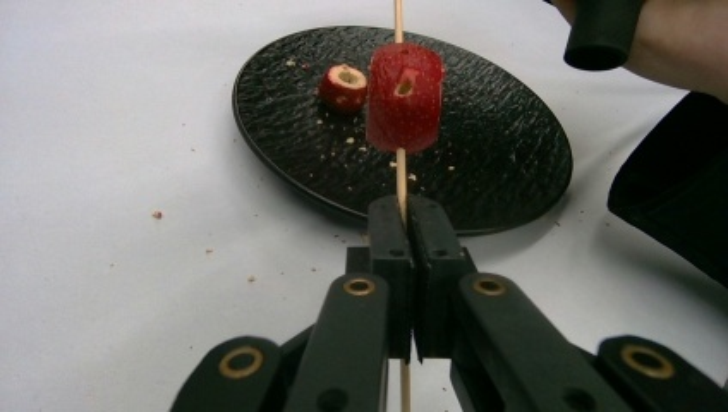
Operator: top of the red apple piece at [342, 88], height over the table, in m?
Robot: Approx. 0.030 meters.
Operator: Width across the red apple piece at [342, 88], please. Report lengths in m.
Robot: Approx. 0.028 meters.
